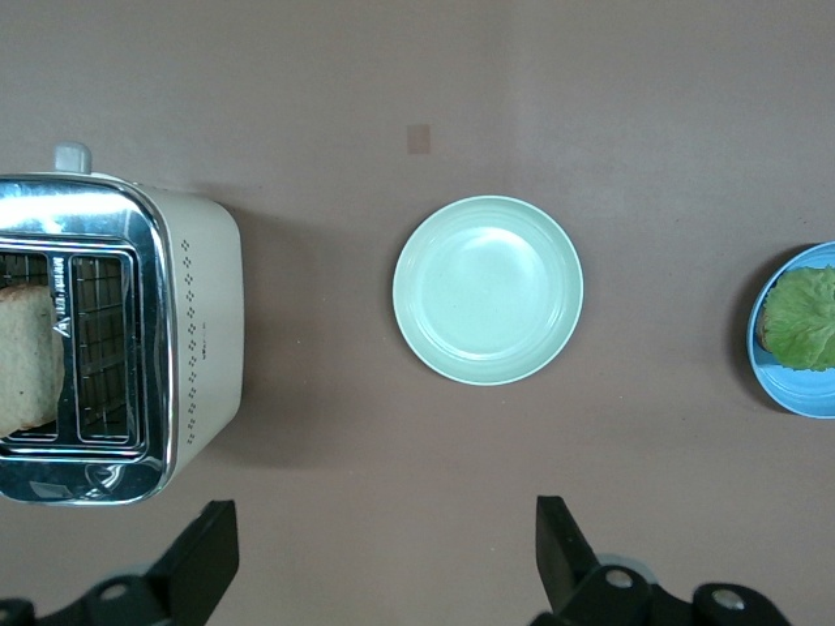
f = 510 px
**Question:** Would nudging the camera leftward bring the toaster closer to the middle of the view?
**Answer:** yes

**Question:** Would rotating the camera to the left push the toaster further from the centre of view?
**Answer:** no

